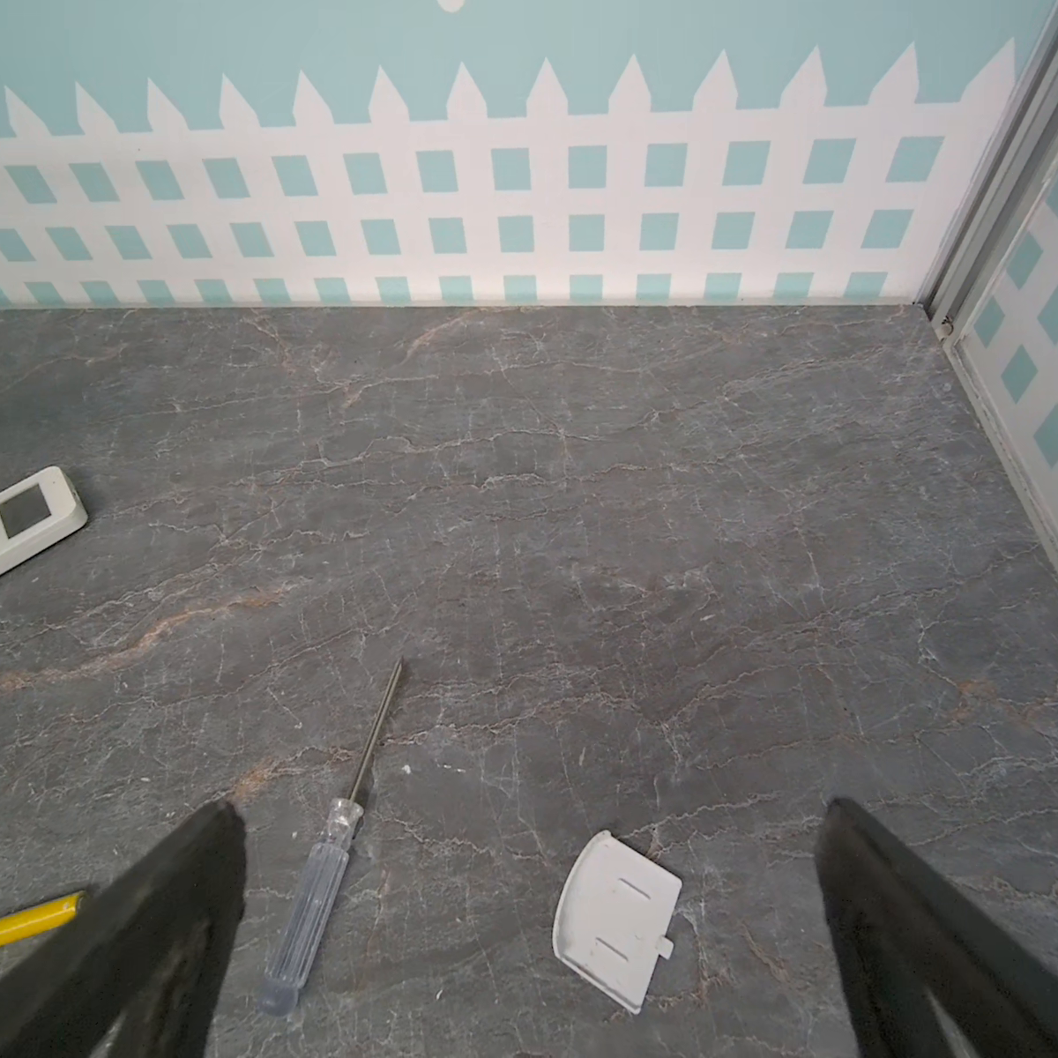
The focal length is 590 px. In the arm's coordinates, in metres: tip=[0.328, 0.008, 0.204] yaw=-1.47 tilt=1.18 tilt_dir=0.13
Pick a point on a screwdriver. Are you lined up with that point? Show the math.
Screwdriver: at (329, 857)
Spot straight below the gripper: (553, 969)
Gap right in the picture ≈ -0.099 m
Gap up in the picture ≈ 0.038 m
Picture right, in the arm's axes = (cos(yaw), sin(yaw)) = (cos(-1.47), sin(-1.47)) = (0.101, -0.995)
Picture up, in the arm's axes = (-sin(yaw), cos(yaw)) = (0.995, 0.101)
Move = gap right · picture right + gap up · picture up = -0.099 · (0.101, -0.995) + 0.038 · (0.995, 0.101) = (0.028, 0.102) m
Goal = tip + move = (0.328, 0.008) + (0.028, 0.102) = (0.356, 0.110) m
Distance to move = √(0.028² + 0.102²) = 0.106 m
Lined up (within 0.02 m)? 0.106 ≥ 0.02, so no
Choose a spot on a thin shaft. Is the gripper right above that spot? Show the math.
Thin shaft: at (399, 659)
Spot straight below the gripper: (553, 969)
Gap right in the picture ≈ -0.080 m
Gap up in the picture ≈ 0.130 m
Picture right, in the arm's axes = (cos(yaw), sin(yaw)) = (cos(-1.47), sin(-1.47)) = (0.101, -0.995)
Picture up, in the arm's axes = (-sin(yaw), cos(yaw)) = (0.995, 0.101)
Move = gap right · picture right + gap up · picture up = -0.080 · (0.101, -0.995) + 0.130 · (0.995, 0.101) = (0.121, 0.093) m
Goal = tip + move = (0.328, 0.008) + (0.121, 0.093) = (0.449, 0.101) m
Distance to move = √(0.121² + 0.093²) = 0.153 m
Lined up (within 0.02 m)? 0.153 ≥ 0.02, so no
